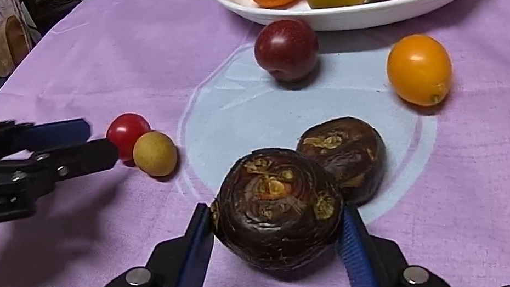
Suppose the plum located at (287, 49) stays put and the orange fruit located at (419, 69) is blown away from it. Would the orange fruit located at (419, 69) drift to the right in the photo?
yes

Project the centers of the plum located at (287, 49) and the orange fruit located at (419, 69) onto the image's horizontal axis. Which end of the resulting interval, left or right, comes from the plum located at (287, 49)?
left

